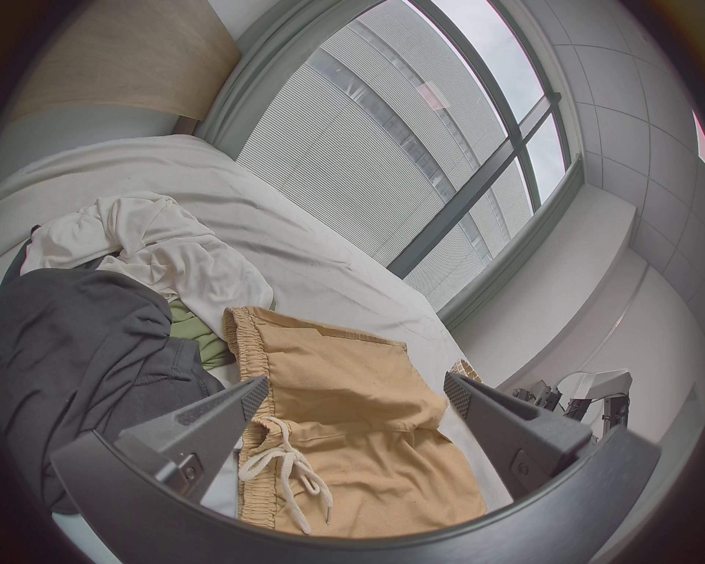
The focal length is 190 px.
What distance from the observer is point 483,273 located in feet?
5.242

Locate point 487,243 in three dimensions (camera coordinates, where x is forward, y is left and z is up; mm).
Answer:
(1515, -1267, 352)

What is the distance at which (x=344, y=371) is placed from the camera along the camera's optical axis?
27.6 centimetres

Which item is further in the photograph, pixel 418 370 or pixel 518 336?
pixel 518 336

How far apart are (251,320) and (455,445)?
513 millimetres

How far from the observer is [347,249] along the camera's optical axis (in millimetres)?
973

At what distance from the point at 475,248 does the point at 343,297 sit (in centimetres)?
154.7

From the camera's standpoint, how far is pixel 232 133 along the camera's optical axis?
69.5 centimetres

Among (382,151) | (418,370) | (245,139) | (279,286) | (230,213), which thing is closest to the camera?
(279,286)

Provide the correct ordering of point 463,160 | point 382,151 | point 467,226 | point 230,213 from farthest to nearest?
point 467,226 > point 463,160 > point 382,151 > point 230,213

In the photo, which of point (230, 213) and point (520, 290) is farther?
point (520, 290)

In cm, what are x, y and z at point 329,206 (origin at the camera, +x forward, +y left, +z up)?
(115.2, 13.4, 47.7)

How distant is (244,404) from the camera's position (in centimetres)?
6.4

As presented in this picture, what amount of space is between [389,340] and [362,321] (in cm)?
9.6

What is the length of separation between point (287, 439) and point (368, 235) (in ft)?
4.292

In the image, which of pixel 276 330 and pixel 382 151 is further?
pixel 382 151

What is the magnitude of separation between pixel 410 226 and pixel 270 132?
1.126 metres

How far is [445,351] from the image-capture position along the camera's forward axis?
2.733ft

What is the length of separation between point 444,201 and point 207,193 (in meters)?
1.494

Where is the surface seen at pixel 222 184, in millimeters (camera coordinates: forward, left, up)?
(487, 404, 304)

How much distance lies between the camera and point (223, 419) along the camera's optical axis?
5.0 cm

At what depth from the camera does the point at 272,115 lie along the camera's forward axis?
0.773m

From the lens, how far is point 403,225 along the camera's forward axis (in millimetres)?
1366
